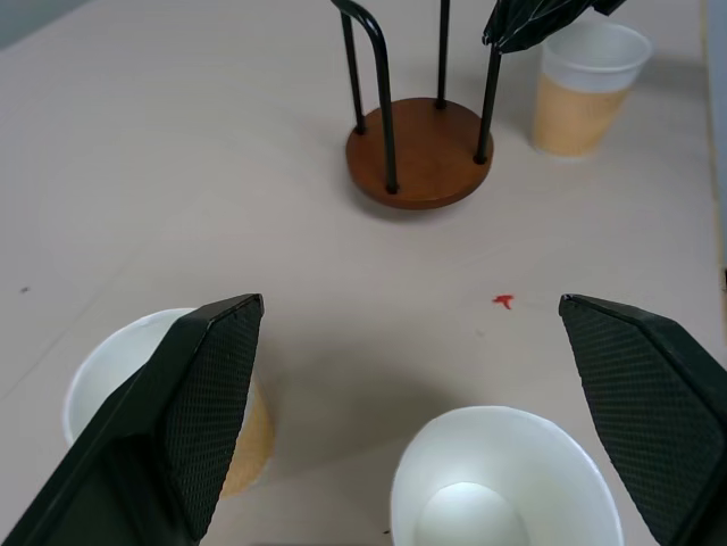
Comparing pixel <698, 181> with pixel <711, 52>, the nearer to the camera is pixel <698, 181>.
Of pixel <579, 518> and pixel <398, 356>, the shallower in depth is pixel <579, 518>.
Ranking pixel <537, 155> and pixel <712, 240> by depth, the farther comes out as pixel <537, 155>.
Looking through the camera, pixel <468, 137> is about 32.4 cm away.
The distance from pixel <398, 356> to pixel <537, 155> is 21.6 cm.
